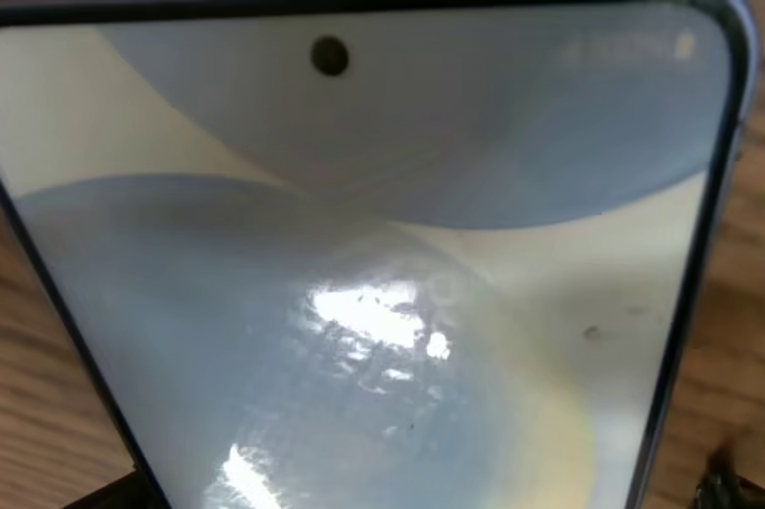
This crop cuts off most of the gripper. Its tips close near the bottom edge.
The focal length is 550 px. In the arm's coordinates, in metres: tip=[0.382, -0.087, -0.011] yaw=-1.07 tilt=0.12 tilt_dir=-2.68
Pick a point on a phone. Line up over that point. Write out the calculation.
Phone: at (364, 202)
Where the gripper would land: (436, 496)
Offset right in the image ≈ -0.009 m
Offset up in the image ≈ 0.055 m
Image right, in the arm's axes = (cos(yaw), sin(yaw)) = (cos(-1.07), sin(-1.07)) = (0.480, -0.877)
Image up, in the arm's axes = (-sin(yaw), cos(yaw)) = (0.877, 0.480)
Move = offset right * image right + offset up * image up = -0.009 * (0.480, -0.877) + 0.055 * (0.877, 0.480) = (0.044, 0.034) m
Goal = tip + move = (0.382, -0.087) + (0.044, 0.034) = (0.426, -0.053) m
Distance to move = sqrt(0.044^2 + 0.034^2) = 0.056 m
Lined up to begin with (within 0.02 m)? 0.056 >= 0.02, so no
